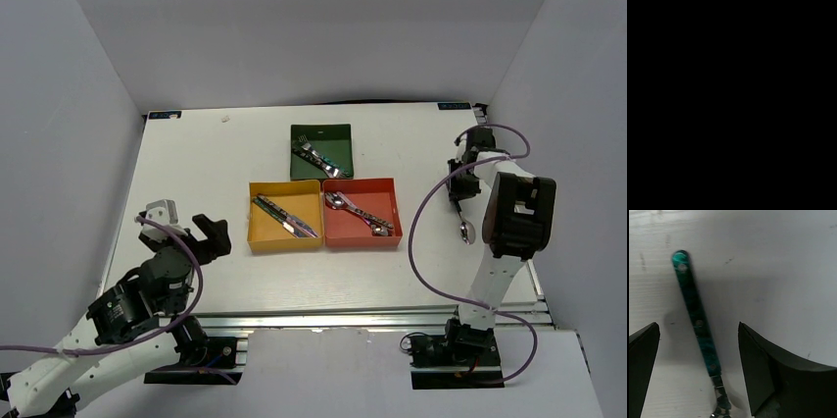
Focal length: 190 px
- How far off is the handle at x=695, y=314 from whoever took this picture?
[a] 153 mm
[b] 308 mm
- a
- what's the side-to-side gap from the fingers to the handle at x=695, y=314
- left by 2 mm
